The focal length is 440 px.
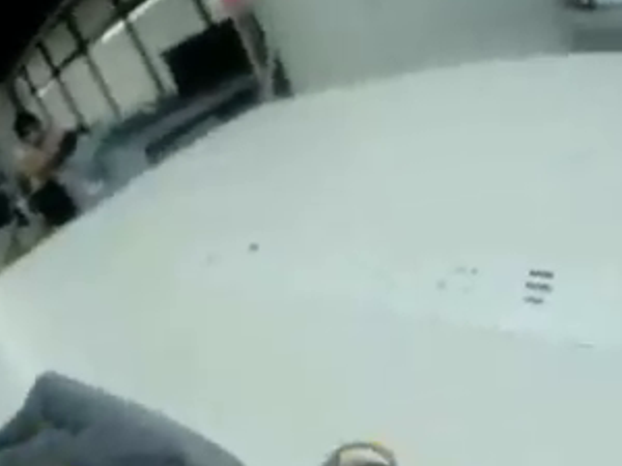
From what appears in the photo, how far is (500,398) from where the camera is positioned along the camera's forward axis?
14.9cm

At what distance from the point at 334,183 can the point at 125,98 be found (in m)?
4.773

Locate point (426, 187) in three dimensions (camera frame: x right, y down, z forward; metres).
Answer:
(0.089, -0.035, 0.329)

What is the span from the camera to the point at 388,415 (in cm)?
16.0

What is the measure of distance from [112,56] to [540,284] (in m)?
4.947

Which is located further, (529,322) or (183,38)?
(183,38)

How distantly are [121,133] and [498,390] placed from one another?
7.584 feet

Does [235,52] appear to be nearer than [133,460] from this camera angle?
No

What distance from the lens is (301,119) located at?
704 mm

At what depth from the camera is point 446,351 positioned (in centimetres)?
18.1

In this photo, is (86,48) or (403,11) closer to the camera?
(403,11)

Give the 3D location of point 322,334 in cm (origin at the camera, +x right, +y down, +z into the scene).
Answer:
(0.7, 5.1, 21.9)

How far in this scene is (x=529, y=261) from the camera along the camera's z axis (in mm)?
213

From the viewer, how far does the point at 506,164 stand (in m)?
0.319

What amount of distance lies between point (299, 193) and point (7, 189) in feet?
15.788

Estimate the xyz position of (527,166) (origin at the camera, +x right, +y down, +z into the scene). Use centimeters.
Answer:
(16.8, -5.3, 30.5)

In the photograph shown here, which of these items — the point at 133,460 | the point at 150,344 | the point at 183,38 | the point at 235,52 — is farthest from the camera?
the point at 183,38

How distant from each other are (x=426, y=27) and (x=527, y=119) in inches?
83.42

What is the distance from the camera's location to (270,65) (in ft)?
8.344

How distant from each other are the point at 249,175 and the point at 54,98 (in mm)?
5722

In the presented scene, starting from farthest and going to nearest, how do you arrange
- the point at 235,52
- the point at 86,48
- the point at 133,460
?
the point at 86,48, the point at 235,52, the point at 133,460

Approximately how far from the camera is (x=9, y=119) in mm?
4365

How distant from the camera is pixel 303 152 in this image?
52.6 centimetres
